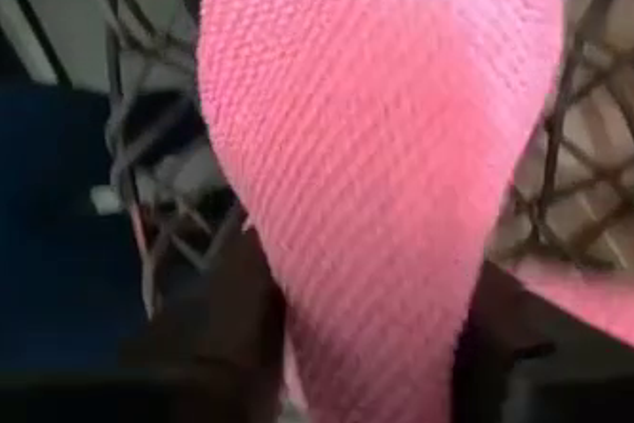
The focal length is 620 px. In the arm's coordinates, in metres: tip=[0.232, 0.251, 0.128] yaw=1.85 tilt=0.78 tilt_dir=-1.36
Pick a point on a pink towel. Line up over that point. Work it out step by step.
Pink towel: at (376, 303)
Going straight down, the gripper lands at: (597, 107)
Offset right in the image ≈ 0.023 m (measured parallel to the ground, though from here the point appears left of the landing spot)
Offset up in the image ≈ 0.006 m (measured parallel to the ground, though from here the point appears below the landing spot)
Image right, in the arm's axes = (cos(yaw), sin(yaw)) = (cos(1.85), sin(1.85)) = (-0.276, 0.961)
Image up, in the arm's axes = (-sin(yaw), cos(yaw)) = (-0.961, -0.276)
Move = offset right * image right + offset up * image up = 0.023 * (-0.276, 0.961) + 0.006 * (-0.961, -0.276) = (-0.012, 0.020) m
Target = tip + move = (0.232, 0.251) + (-0.012, 0.020) = (0.220, 0.271) m
Length of the move = sqrt((-0.012)^2 + 0.020^2) = 0.023 m
Lined up to begin with (within 0.02 m)? 0.023 >= 0.02, so no
